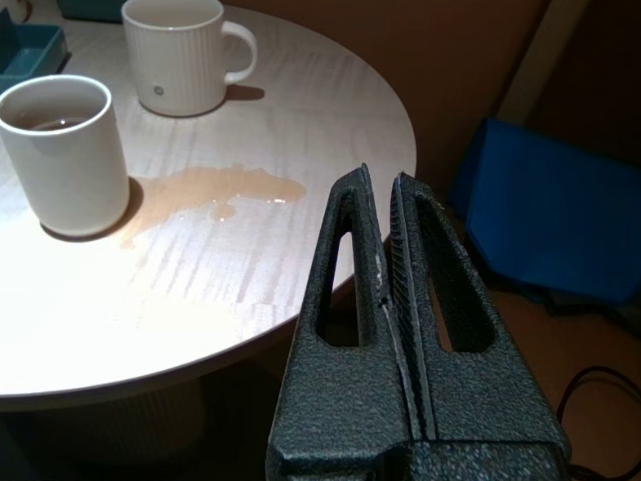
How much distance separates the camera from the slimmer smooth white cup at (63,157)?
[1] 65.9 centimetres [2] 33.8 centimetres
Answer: 2
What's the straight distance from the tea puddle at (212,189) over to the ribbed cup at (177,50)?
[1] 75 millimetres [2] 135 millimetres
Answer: 2
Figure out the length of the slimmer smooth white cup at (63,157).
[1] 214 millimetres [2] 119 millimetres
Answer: 2
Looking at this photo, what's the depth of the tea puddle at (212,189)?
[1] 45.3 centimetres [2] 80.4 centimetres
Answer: 1
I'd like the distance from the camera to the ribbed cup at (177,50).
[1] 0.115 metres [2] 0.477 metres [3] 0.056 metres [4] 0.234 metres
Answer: 2
